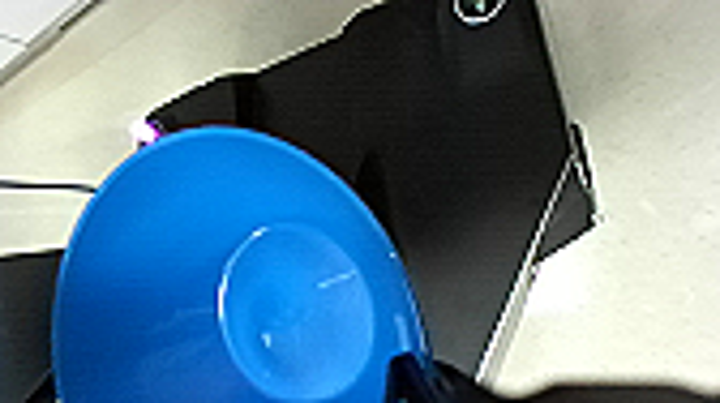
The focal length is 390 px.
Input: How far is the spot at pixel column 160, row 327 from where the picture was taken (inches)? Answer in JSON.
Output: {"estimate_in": 7.2}
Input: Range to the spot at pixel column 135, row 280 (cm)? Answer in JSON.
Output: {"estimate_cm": 17.8}
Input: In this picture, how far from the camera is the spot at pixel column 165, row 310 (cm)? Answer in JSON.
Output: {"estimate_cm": 18.4}
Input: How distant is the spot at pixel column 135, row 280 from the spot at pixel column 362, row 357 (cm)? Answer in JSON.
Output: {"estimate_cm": 11.0}
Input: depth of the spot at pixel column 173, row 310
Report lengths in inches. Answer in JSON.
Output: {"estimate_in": 7.3}
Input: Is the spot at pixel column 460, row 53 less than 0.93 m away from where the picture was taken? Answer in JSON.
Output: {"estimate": true}
